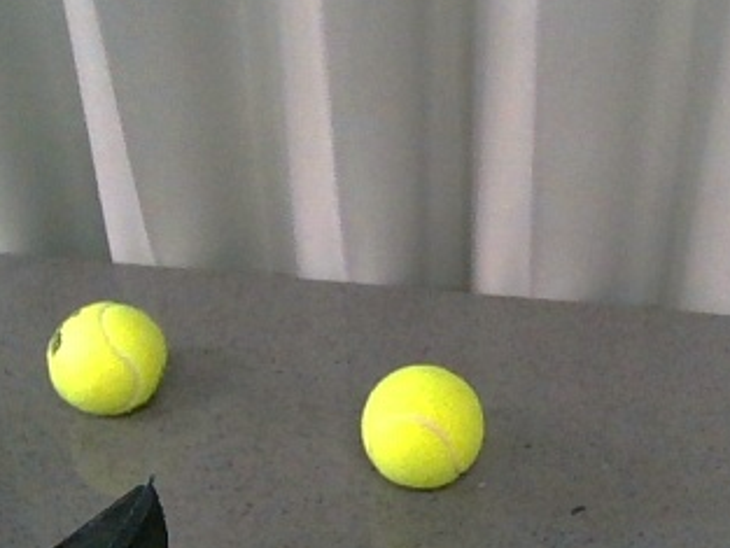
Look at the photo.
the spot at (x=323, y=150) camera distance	68.0 centimetres
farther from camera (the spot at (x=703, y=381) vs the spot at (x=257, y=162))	The spot at (x=257, y=162)
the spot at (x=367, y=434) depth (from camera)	50.7 centimetres
